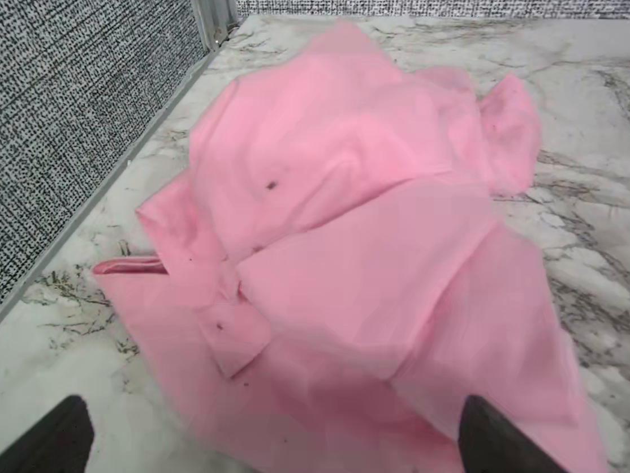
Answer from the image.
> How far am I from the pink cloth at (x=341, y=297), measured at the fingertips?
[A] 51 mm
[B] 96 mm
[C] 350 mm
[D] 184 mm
A
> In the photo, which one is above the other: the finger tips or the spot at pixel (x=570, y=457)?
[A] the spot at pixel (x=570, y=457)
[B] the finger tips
B
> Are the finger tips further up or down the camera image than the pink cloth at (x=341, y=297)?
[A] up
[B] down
B
